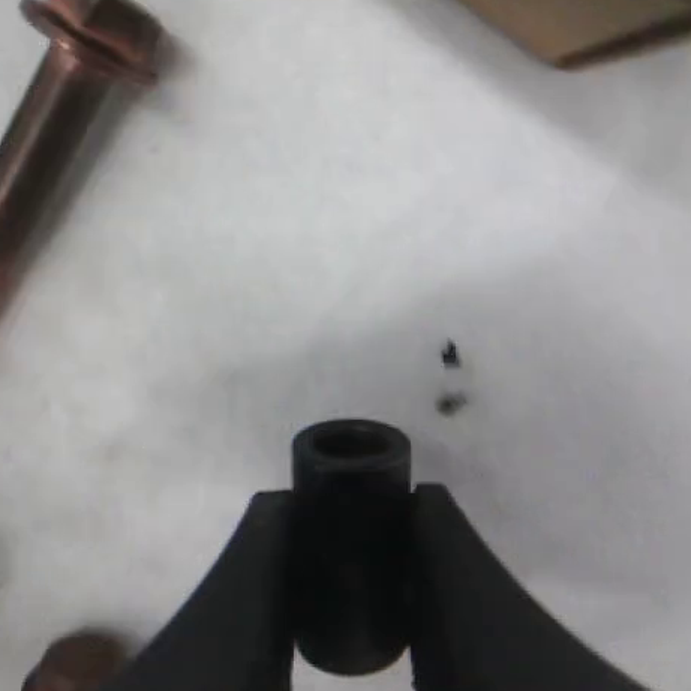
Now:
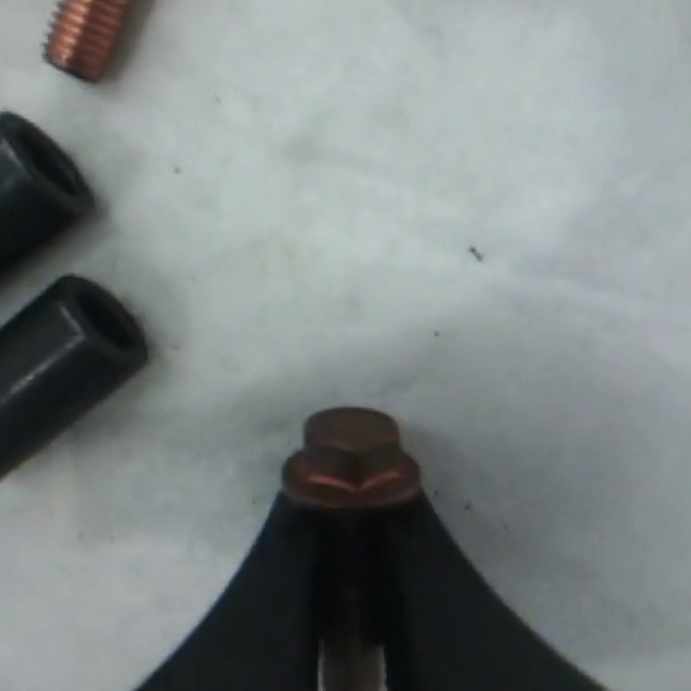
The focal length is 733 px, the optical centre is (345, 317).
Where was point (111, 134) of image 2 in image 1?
out of view
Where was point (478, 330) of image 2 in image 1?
hidden
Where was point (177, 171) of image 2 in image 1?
[8, 455]
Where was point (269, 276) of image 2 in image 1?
[80, 539]
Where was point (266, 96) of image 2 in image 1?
[85, 409]
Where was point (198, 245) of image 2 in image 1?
[22, 511]
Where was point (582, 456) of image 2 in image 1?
out of view
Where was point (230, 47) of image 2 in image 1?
[57, 370]
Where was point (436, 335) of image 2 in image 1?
hidden
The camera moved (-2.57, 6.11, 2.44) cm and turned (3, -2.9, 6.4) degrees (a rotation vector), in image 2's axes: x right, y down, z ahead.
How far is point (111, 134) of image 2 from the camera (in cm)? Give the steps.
Same point in image 1: out of view, so can't triangulate
Depth: about 11.1 cm
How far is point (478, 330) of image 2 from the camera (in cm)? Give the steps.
Same point in image 1: hidden, so can't triangulate
Depth: about 11.8 cm
